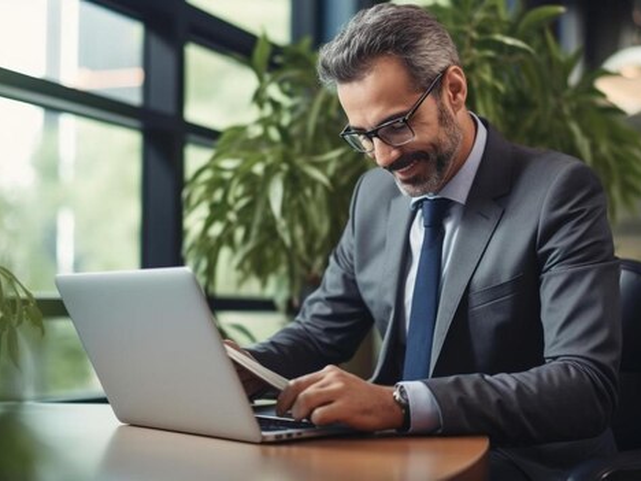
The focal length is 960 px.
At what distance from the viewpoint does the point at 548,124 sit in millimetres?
3030

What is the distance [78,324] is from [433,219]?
0.63 m

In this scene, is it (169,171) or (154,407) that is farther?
(169,171)

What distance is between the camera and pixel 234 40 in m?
3.55

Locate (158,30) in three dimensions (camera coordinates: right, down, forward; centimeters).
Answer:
(-54, -69, 320)

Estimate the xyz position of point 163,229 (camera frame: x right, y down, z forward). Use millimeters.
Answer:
(-515, -36, 3177)

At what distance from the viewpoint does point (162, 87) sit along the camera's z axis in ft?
10.5

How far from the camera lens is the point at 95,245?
2918 mm

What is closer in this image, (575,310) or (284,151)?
(575,310)

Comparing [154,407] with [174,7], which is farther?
[174,7]

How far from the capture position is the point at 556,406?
4.29ft

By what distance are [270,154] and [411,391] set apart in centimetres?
173

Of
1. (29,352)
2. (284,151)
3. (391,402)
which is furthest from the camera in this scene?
(284,151)

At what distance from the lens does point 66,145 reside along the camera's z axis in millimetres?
2829

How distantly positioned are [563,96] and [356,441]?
2139 millimetres

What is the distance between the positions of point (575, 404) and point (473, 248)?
0.37 metres

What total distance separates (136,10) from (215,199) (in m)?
0.65

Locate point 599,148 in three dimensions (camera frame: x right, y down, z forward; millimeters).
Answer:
(912, -301, 3106)

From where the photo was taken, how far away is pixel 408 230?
177 cm

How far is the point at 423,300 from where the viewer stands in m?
1.62

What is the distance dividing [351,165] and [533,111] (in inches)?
24.0

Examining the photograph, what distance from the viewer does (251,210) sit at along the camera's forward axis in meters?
2.96

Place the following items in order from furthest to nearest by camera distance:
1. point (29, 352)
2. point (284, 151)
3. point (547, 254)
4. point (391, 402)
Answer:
point (284, 151)
point (547, 254)
point (391, 402)
point (29, 352)
